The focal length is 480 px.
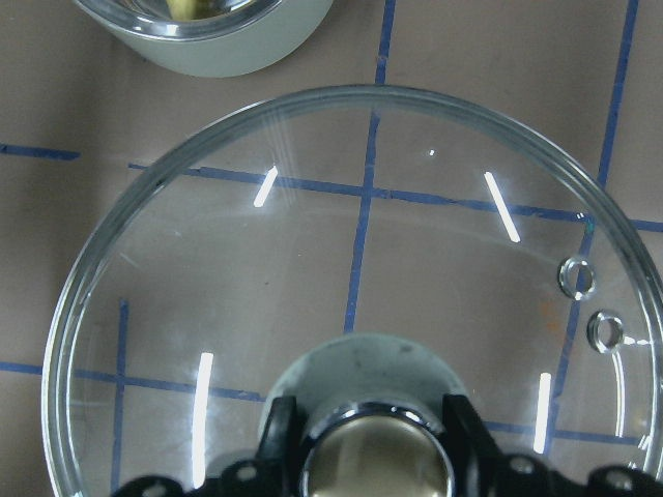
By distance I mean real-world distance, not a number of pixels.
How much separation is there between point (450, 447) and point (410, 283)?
372mm

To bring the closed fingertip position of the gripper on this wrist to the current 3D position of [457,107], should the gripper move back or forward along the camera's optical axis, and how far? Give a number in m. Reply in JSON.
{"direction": "forward", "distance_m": 0.028}

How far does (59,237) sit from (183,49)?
267 millimetres

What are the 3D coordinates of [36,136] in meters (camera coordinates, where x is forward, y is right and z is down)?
(0.502, -0.310, -0.118)

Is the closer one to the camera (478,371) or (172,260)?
(172,260)

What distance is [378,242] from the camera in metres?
0.506

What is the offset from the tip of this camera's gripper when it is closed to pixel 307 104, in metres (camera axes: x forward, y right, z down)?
(0.022, -0.022, -0.112)

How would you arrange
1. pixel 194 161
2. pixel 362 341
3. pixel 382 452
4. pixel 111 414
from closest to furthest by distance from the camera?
pixel 382 452
pixel 362 341
pixel 194 161
pixel 111 414

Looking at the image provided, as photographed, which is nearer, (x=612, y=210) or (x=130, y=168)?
(x=612, y=210)

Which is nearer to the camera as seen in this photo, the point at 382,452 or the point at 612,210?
the point at 382,452

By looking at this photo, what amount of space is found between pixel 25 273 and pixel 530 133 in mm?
533

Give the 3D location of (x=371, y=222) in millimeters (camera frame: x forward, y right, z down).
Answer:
(493, 39, -27)

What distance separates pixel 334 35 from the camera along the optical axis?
481mm

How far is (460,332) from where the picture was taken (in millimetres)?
512

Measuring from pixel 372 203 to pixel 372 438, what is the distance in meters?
0.367

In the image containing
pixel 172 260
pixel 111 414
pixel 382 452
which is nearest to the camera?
pixel 382 452

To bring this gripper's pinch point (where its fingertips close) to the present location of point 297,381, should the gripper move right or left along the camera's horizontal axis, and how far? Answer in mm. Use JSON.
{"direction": "left", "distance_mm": 23}

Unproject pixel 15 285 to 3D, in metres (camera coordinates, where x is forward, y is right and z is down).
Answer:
(0.522, -0.347, 0.040)

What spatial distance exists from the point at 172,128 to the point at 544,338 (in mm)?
441

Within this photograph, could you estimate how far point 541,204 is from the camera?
1.363ft

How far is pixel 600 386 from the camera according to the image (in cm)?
50.8

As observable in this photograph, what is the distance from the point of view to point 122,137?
1.639 ft

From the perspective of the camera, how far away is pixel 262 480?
10.8 cm

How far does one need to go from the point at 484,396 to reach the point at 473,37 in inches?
14.40

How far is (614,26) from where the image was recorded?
473mm

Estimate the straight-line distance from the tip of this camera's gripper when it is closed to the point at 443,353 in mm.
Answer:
371

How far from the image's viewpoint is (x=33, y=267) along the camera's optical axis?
0.519m
